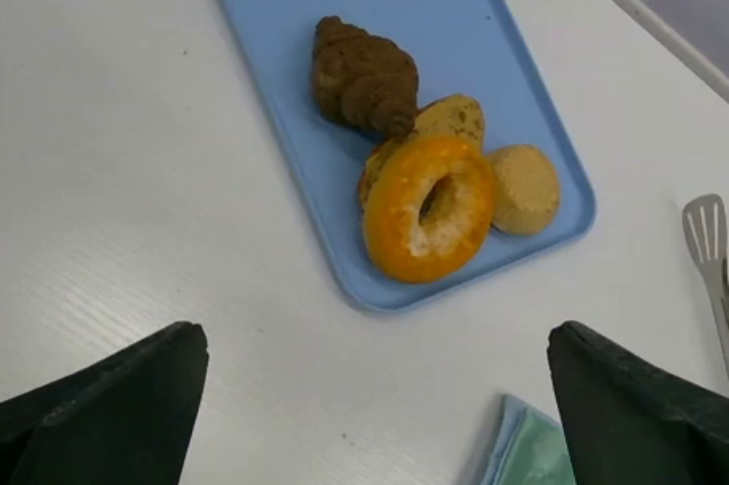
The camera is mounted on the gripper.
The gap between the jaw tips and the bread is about 29.7 centimetres.
